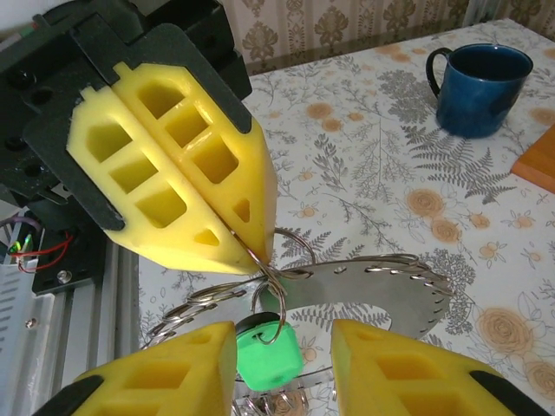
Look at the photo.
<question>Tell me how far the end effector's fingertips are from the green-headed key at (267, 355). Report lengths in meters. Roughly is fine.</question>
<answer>~0.03 m</answer>
